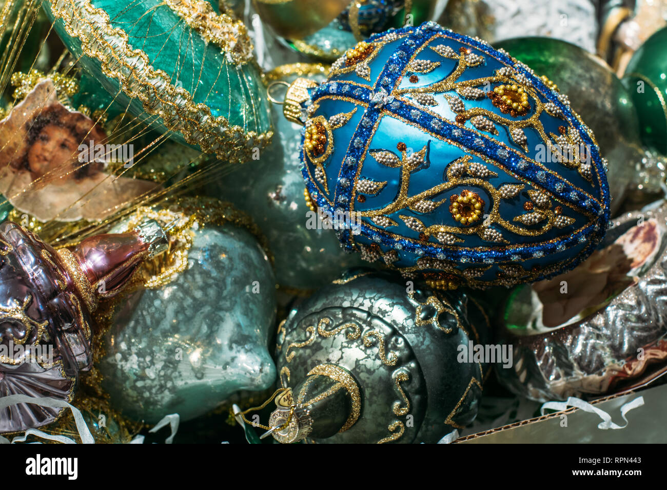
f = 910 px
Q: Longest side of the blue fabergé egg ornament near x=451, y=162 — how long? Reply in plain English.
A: around 10.2 cm
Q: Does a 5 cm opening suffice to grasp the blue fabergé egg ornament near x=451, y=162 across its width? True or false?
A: false
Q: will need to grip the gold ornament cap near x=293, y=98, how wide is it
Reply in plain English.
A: About 1.4 cm, judging by the image.
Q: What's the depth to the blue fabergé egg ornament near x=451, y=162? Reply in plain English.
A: 26.2 cm or so.
